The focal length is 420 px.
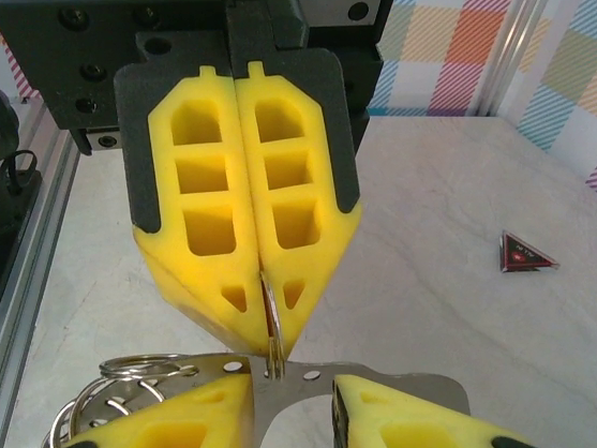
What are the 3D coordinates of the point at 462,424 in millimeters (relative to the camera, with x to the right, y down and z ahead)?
(26, 33, 67)

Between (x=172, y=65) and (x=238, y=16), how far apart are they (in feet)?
0.066

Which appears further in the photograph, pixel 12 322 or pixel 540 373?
pixel 540 373

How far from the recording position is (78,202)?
457mm

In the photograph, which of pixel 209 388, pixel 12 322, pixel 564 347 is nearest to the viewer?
pixel 209 388

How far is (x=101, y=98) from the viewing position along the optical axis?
0.116 m

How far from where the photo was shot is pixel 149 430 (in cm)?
6.7

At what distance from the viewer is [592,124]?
637mm

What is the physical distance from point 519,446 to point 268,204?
6.2cm

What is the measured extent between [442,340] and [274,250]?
0.326 m

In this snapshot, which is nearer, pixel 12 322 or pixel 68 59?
pixel 68 59

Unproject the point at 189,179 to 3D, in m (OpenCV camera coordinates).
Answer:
(-0.024, -0.010, 0.093)

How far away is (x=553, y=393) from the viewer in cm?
34.2

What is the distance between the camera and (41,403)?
28.3cm

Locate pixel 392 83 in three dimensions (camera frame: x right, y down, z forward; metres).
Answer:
(0.169, -0.253, 0.769)

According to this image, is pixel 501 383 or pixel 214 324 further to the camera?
pixel 501 383

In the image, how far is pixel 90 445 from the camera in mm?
61

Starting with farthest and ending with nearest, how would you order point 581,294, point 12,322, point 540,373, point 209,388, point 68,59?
point 581,294 → point 540,373 → point 12,322 → point 68,59 → point 209,388

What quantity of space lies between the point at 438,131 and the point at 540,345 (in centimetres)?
42.4

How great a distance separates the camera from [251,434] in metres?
0.084

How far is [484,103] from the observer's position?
2.703 feet

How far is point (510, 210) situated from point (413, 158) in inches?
6.06

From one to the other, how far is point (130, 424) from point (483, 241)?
489 millimetres
